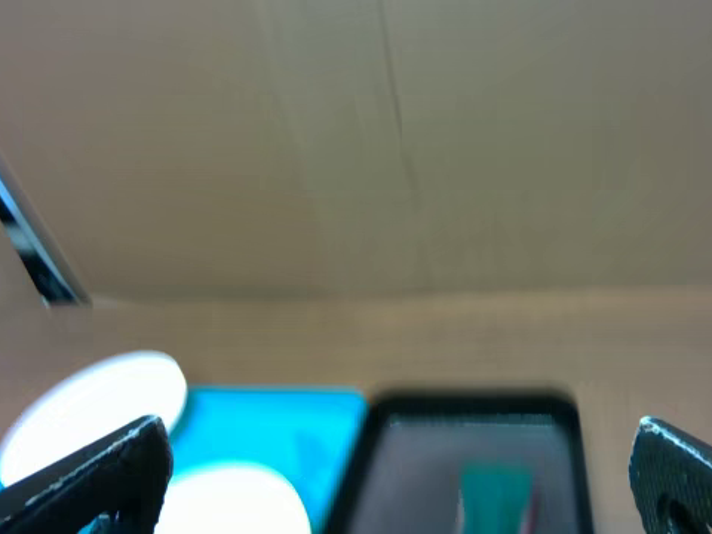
What's farther from the viewpoint: point (51,306) or point (605,315)?
point (51,306)
Check if point (684,506) is closer to camera than point (352,460).
yep
Find the depth of point (469,31). Roughly is fine.
20 inches
